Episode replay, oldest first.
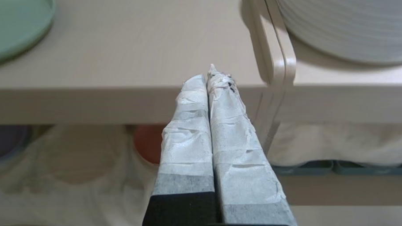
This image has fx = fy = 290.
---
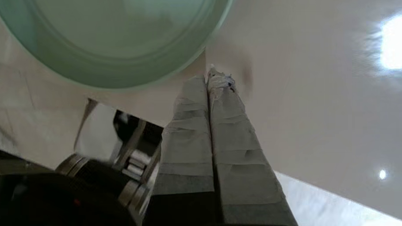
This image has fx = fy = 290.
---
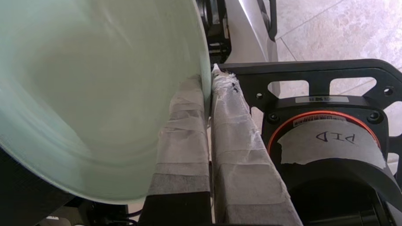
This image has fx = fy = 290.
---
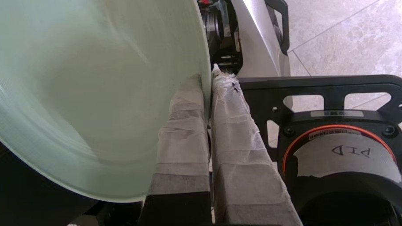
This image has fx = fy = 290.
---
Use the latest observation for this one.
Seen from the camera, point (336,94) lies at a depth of 27cm.
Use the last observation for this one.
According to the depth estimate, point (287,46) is 85cm from the camera.
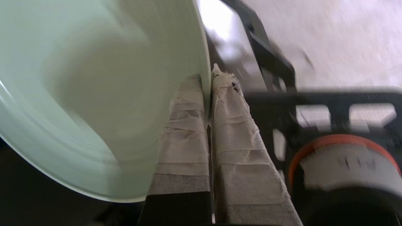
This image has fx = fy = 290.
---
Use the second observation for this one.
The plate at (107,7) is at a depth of 21cm.
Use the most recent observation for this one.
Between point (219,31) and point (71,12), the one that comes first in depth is point (71,12).
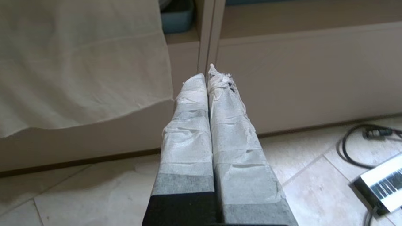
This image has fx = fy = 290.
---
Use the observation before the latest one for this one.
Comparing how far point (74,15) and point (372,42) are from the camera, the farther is point (372,42).
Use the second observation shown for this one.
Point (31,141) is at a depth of 139cm.
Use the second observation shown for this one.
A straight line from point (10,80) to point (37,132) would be 28cm long.
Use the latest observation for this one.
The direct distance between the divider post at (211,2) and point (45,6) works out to 23cm.
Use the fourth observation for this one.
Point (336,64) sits 107cm from the camera.
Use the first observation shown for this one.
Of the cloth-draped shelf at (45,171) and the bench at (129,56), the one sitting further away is the cloth-draped shelf.
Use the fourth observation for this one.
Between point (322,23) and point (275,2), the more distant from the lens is point (322,23).
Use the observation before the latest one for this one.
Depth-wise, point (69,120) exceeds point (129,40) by 4cm.
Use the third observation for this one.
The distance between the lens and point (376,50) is 104cm.
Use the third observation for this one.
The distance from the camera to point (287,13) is 102cm.
